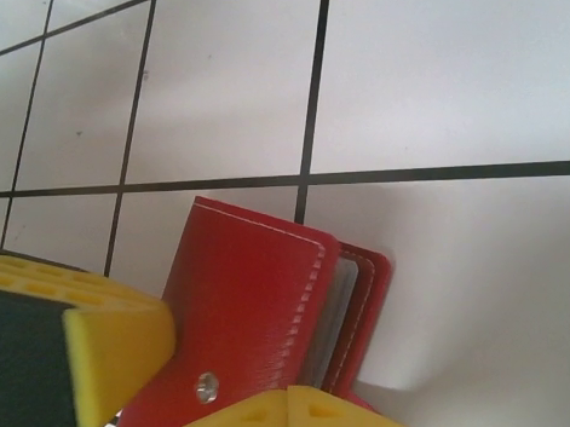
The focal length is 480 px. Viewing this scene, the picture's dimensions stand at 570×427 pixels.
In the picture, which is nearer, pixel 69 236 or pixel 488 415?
pixel 488 415

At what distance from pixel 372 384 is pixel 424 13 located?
11.8 cm

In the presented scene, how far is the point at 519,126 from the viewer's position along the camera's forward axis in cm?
13.4

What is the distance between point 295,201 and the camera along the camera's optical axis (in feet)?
0.554

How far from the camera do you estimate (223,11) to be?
0.211m

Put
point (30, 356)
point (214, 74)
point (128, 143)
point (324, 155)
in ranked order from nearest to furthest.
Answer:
point (30, 356), point (324, 155), point (214, 74), point (128, 143)

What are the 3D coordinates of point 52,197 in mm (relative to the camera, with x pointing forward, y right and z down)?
(253, -124, -8)

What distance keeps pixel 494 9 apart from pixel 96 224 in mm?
186

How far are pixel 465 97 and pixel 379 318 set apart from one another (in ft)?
0.233

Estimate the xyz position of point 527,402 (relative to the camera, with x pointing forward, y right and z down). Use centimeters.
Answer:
(11.8, 6.1, 4.7)

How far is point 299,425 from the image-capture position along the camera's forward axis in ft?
0.238

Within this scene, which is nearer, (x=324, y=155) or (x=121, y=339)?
(x=121, y=339)

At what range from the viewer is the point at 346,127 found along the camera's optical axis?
0.164m

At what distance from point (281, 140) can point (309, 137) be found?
12 mm

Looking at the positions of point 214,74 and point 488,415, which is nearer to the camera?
point 488,415

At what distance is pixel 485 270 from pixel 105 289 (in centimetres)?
11.3

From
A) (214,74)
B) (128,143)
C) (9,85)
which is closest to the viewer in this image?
(214,74)

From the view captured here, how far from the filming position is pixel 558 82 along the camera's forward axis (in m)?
0.131

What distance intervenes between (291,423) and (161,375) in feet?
0.289

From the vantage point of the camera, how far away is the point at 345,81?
0.554 feet

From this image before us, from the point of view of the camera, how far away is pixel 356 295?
145 mm

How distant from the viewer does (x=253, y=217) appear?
0.138m

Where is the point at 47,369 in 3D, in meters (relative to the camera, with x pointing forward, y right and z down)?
(0.116, -0.059, 0.039)
